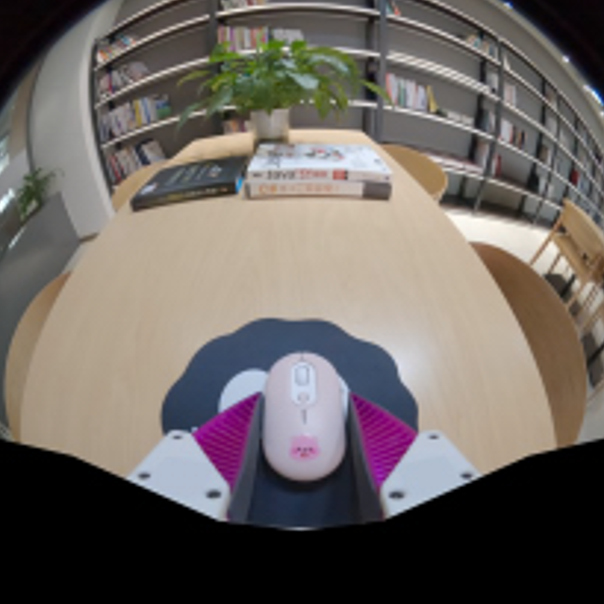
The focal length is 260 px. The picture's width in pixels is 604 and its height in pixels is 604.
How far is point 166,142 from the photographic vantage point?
5.501 feet

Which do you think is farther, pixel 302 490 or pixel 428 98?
pixel 428 98

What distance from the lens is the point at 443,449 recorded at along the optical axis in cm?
8.3

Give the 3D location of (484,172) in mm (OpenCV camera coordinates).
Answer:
(1652, -1157, 1643)

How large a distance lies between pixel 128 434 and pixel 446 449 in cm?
24.9

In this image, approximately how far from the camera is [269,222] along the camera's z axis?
0.385 m

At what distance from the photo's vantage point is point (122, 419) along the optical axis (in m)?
0.182

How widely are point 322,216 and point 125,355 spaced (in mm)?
343

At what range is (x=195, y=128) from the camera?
1626mm

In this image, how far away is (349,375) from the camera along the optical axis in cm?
22.1

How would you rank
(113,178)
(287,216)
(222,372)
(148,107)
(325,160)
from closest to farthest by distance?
(222,372), (287,216), (325,160), (148,107), (113,178)

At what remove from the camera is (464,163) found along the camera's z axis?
1690mm

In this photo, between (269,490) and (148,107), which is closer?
(269,490)

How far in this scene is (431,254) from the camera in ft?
1.109

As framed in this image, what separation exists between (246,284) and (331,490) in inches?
9.23

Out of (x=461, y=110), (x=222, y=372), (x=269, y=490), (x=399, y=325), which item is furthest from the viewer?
(x=461, y=110)

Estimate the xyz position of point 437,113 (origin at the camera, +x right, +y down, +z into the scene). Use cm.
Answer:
(112.8, -155.3, 145.5)

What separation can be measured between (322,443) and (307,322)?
130 millimetres

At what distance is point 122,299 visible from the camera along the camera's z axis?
0.929ft

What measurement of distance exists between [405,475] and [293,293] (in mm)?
234

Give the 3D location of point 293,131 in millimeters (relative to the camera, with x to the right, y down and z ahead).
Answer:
(-34, -664, 844)

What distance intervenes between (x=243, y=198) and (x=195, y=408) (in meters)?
0.374

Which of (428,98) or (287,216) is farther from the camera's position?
(428,98)
